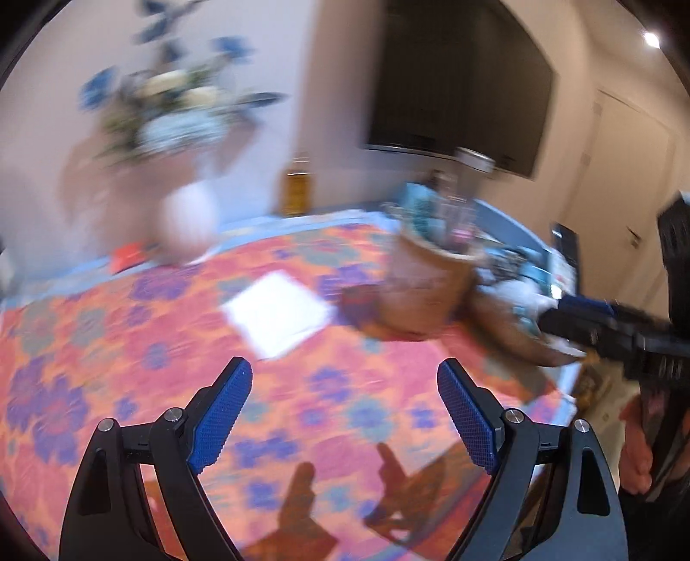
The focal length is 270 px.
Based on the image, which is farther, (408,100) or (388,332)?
(408,100)

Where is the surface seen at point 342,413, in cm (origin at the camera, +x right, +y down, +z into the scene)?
(0.1, 11.4, 22.3)

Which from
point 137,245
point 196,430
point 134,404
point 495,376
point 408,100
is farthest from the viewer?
point 408,100

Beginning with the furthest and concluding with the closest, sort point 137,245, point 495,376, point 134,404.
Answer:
point 137,245, point 495,376, point 134,404

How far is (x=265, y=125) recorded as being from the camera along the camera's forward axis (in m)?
0.394

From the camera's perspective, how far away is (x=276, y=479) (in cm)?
16.6

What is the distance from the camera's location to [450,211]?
10.28 inches

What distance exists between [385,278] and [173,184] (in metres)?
0.302

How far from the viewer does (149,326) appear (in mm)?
253

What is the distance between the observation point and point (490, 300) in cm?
27.8

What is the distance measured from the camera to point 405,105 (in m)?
0.396

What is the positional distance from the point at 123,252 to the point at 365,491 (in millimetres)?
461

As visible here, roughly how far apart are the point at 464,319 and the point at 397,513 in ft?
0.862

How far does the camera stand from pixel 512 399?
243 millimetres

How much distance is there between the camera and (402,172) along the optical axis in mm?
631

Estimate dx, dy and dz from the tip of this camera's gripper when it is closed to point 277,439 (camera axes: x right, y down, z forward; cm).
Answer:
(-5.5, 9.4, 6.4)

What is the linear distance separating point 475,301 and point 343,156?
405 millimetres

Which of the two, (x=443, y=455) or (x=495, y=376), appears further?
(x=495, y=376)

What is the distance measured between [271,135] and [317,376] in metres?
0.411

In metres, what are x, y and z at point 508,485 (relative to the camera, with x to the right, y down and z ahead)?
(0.040, 0.048, 0.041)

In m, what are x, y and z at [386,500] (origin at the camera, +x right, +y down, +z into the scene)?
(0.036, 0.172, 0.161)

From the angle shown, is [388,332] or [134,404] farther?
[388,332]

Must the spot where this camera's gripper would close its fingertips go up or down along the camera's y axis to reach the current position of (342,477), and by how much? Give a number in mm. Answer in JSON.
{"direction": "down", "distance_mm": 119}

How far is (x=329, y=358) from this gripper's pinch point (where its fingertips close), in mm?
143

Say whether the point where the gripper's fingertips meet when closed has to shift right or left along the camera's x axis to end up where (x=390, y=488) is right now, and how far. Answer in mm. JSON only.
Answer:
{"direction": "right", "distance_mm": 40}

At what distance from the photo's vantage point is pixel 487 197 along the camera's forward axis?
932 mm

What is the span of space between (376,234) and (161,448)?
46.3 centimetres
